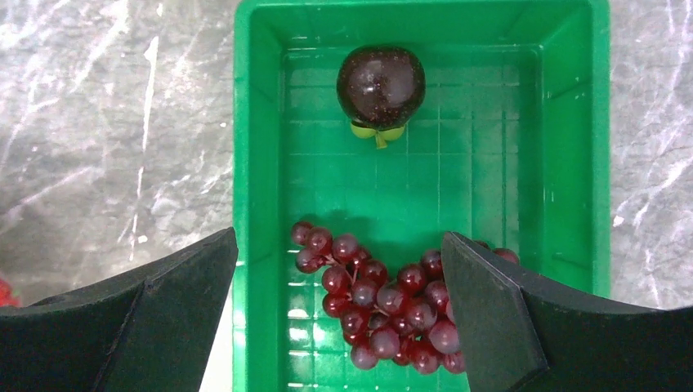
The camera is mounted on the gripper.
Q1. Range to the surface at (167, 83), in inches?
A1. approx. 12.1 in

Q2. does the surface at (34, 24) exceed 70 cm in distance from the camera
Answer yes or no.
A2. no

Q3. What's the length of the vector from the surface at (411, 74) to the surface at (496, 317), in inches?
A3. approx. 7.2 in

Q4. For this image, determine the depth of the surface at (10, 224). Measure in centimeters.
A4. approx. 31.4 cm

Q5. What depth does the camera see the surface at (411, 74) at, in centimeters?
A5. approx. 23.7 cm

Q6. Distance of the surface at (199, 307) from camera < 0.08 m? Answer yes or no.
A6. no

